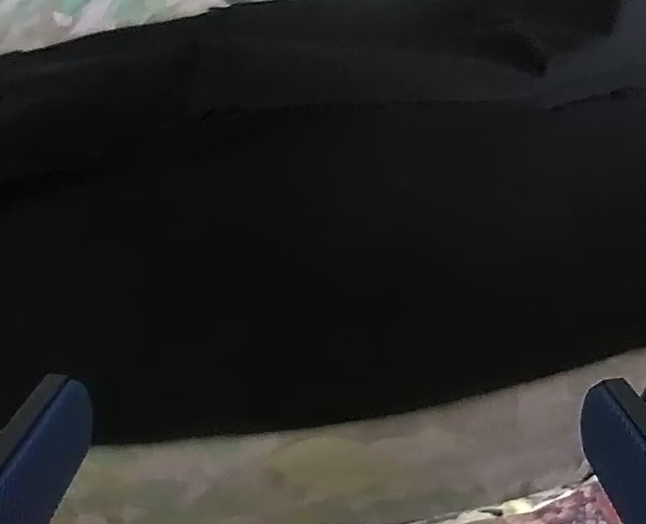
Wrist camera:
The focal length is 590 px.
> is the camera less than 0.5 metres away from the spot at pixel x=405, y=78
yes
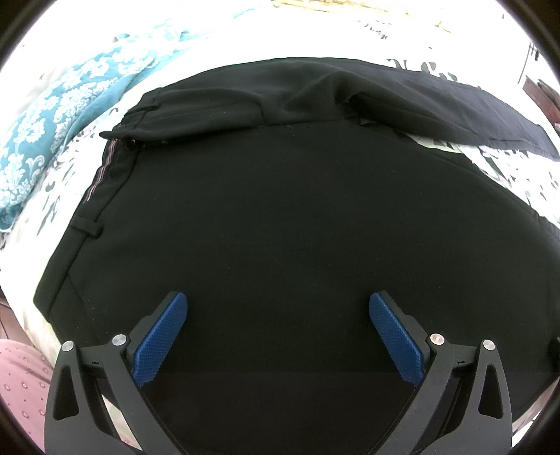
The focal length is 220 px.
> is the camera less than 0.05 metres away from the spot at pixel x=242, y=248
no
